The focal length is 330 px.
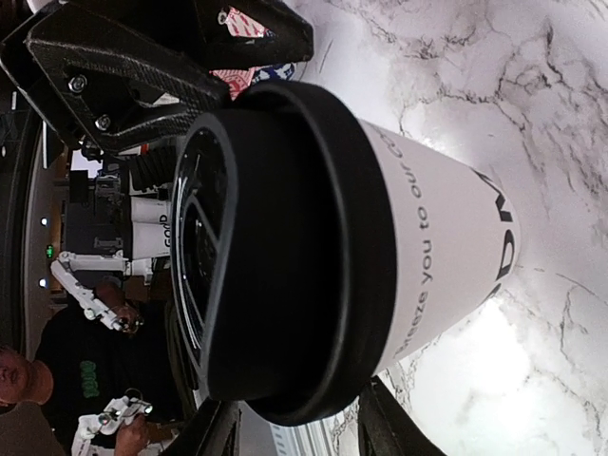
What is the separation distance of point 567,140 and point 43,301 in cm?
549.1

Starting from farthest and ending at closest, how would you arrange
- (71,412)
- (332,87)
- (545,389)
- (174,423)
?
(174,423)
(71,412)
(332,87)
(545,389)

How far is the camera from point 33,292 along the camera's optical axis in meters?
3.743

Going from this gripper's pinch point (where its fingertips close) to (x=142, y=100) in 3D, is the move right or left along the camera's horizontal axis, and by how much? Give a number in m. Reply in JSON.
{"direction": "left", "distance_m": 0.073}

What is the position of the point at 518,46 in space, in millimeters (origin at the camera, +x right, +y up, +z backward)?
(100, 81, -108)

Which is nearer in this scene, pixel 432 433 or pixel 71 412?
pixel 432 433

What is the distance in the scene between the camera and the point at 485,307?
0.131 meters

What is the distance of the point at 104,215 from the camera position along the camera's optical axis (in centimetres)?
298.8

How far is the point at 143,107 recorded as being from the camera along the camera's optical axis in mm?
118

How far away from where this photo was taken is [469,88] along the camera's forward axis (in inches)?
5.27

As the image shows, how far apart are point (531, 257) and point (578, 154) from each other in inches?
1.86

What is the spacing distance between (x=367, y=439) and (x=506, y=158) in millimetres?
124

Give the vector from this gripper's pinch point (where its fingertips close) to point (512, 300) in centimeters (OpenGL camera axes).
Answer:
(9.3, 1.9, -2.6)

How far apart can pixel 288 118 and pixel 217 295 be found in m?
0.036

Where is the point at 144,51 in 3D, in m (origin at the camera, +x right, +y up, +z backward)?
(-0.043, 0.049, -0.077)

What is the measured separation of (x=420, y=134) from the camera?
0.535 feet

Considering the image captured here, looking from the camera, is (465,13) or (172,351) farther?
(172,351)

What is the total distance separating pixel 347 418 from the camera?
213 millimetres

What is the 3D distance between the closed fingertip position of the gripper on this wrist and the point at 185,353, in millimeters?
668

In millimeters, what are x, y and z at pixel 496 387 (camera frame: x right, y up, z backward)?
(94, -76, -121)

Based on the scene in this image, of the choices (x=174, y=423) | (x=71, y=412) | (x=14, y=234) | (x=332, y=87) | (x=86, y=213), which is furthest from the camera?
(x=14, y=234)

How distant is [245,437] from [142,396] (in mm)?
665

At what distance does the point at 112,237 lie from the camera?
3004 mm

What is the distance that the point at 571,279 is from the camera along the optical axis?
9.7 cm

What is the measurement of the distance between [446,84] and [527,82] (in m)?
0.045

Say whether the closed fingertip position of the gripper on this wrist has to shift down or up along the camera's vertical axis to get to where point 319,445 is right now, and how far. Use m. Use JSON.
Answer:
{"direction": "down", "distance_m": 0.145}

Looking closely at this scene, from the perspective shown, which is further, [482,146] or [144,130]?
[482,146]
